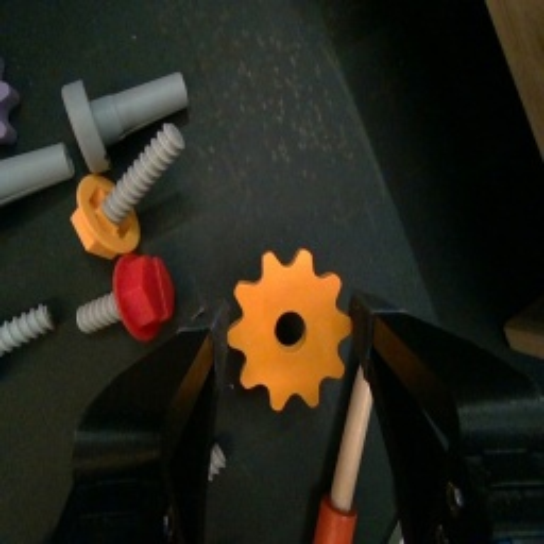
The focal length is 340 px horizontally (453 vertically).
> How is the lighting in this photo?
Fairly dim, with dark shadows
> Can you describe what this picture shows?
A black two-fingered gripper is positioned around an orange toothed gear on a dark surface, with grey, red and orange plastic bolt-like parts and a thin wooden-looking rod nearby.
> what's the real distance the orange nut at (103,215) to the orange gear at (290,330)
roughly 0.104 metres
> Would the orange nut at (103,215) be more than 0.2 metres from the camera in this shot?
no
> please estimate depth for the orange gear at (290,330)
roughly 0.179 metres
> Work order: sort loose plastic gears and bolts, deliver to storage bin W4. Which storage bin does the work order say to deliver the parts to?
Bin W4
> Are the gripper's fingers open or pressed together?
The fingers are open, with a gap between them.
